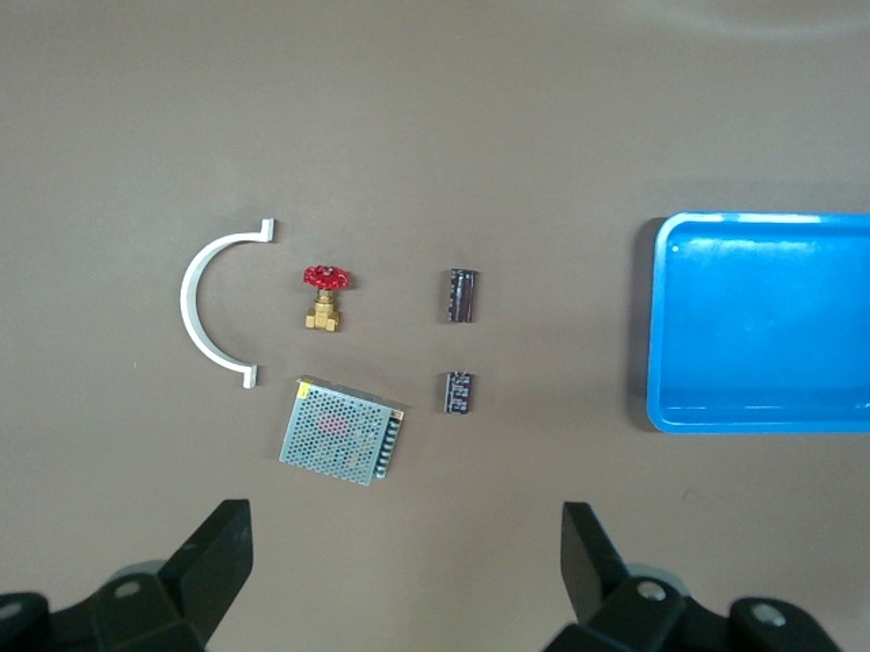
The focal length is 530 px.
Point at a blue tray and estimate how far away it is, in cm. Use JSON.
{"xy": [759, 329], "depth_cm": 65.3}
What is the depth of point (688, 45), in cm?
61.5
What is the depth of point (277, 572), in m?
0.668
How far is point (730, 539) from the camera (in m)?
0.684
